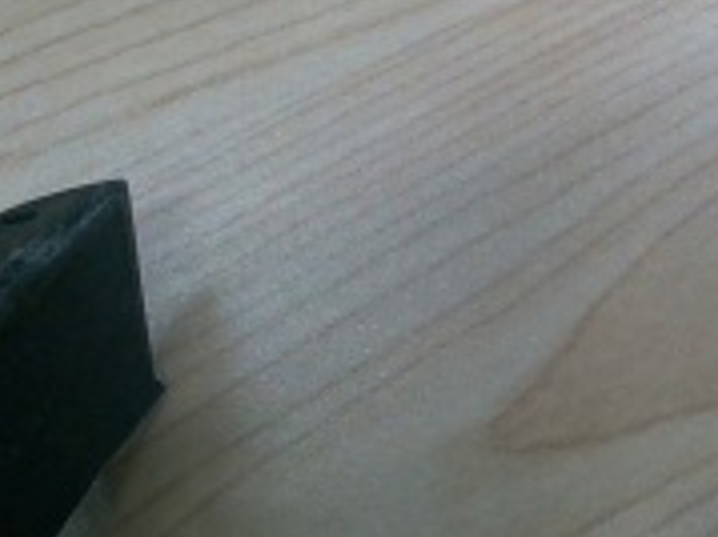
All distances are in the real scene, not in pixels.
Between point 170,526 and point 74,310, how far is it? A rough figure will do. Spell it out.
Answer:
Thirty-one millimetres.
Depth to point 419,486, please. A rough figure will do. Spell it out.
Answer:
Ninety-five millimetres.
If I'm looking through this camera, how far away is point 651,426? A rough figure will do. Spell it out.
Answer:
Ninety-four millimetres.
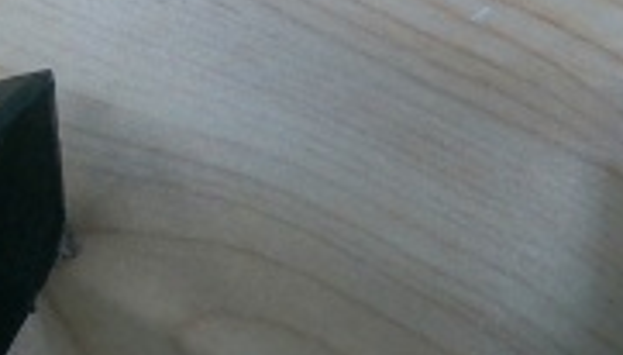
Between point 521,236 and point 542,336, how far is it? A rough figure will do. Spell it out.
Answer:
Thirteen millimetres.
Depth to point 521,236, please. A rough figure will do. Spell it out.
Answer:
One hundred five millimetres.
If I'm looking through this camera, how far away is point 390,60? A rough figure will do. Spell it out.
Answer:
One hundred fourteen millimetres.
